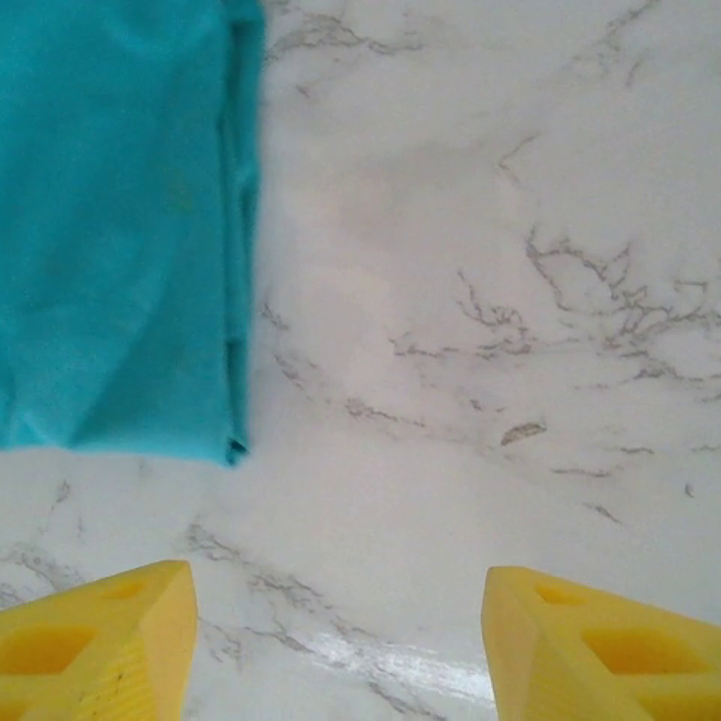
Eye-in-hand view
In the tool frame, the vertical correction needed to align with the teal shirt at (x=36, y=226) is 2.3 cm up.
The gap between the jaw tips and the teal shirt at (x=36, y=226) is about 21.8 cm.
